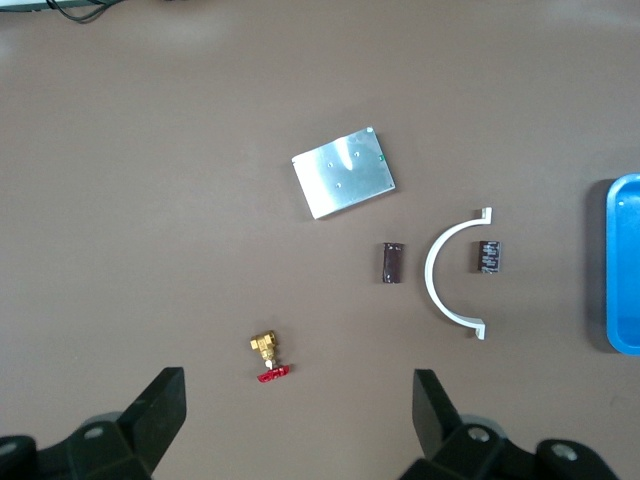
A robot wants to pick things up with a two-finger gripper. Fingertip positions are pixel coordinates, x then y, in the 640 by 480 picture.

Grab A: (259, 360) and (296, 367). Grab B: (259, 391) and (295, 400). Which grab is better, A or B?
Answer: A

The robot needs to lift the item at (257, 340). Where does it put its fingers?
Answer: [[259, 357], [282, 350]]

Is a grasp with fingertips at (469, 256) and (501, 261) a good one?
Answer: Yes

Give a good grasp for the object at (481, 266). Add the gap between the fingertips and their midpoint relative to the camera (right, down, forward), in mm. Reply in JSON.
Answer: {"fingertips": [[467, 254], [503, 254]], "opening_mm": 54, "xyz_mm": [250, 16, 596]}

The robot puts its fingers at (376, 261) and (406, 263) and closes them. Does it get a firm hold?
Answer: Yes

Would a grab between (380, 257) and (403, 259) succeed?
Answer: Yes

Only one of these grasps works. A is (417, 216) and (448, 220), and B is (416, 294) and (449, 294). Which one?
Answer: B

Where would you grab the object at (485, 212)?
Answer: [[416, 269], [437, 270]]

